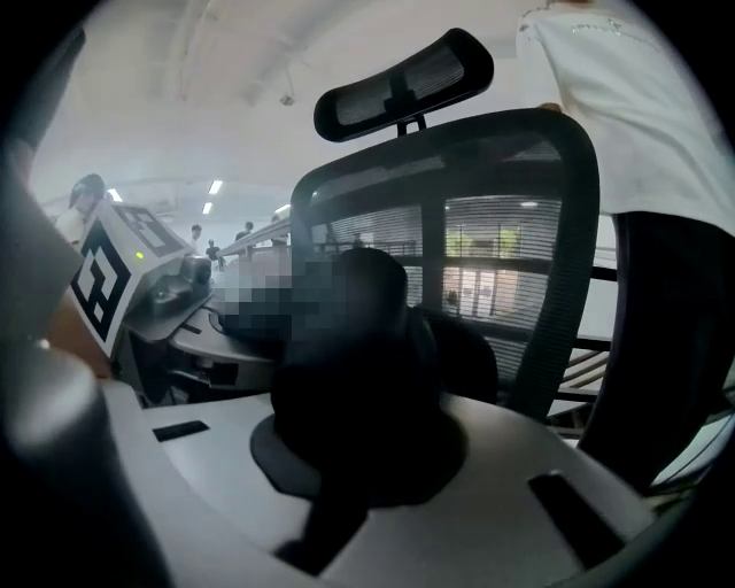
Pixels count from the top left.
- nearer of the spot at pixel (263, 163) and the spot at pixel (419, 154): spot at pixel (419, 154)
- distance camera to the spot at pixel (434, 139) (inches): 8.9
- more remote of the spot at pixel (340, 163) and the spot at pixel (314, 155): spot at pixel (314, 155)
